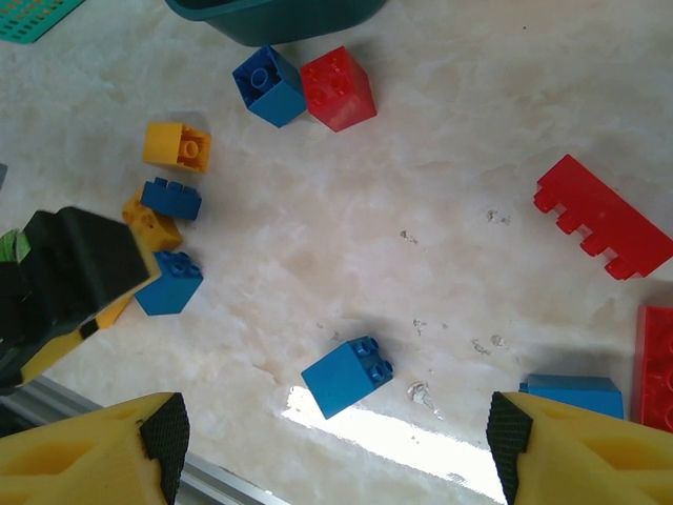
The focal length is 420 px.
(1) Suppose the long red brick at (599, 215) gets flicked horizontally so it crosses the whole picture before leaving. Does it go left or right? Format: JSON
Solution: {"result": "left"}
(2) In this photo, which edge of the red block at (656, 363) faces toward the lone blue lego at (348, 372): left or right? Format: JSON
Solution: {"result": "left"}
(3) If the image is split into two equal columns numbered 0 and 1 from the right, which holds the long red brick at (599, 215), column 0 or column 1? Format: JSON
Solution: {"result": "column 0"}
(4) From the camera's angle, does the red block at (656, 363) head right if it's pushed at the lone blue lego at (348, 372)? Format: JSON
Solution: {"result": "no"}
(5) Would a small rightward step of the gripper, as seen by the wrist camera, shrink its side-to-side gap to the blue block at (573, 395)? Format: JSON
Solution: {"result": "yes"}
